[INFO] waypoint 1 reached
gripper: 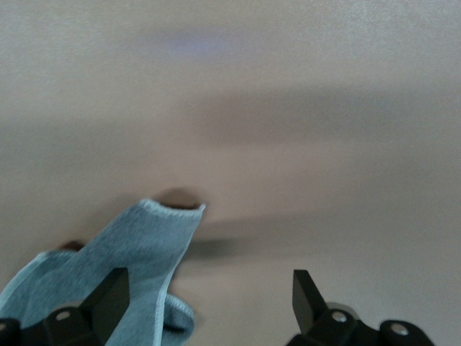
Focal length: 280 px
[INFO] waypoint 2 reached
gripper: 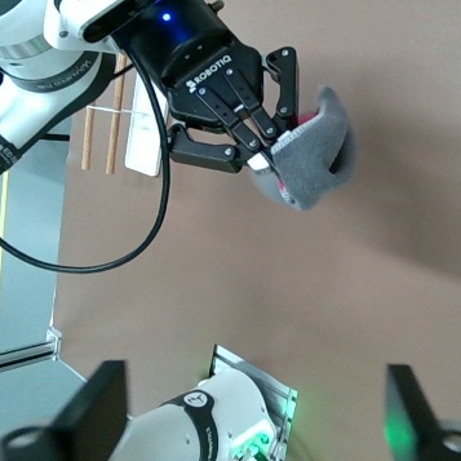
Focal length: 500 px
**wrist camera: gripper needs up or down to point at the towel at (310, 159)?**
up

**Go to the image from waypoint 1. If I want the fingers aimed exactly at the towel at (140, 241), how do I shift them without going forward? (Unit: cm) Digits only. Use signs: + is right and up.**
(-4.2, 2.1)

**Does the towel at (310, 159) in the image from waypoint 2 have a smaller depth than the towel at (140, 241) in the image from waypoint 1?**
nope

